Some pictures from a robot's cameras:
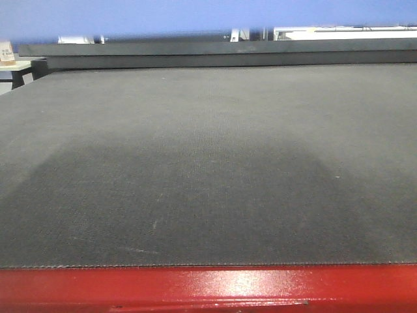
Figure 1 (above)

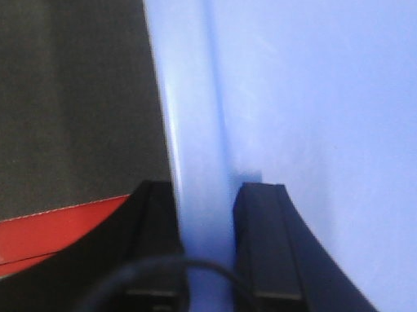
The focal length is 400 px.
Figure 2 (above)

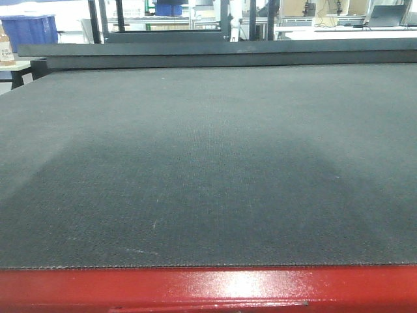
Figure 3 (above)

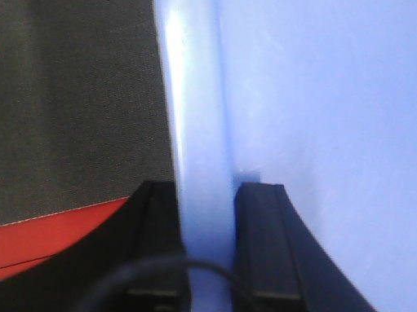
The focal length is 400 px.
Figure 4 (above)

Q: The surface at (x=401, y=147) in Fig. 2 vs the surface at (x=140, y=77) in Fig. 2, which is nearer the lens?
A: The surface at (x=401, y=147) in Fig. 2
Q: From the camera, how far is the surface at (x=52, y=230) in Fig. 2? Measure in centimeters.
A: 28.3cm
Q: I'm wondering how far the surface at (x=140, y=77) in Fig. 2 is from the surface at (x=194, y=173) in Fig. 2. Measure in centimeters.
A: 20.1cm
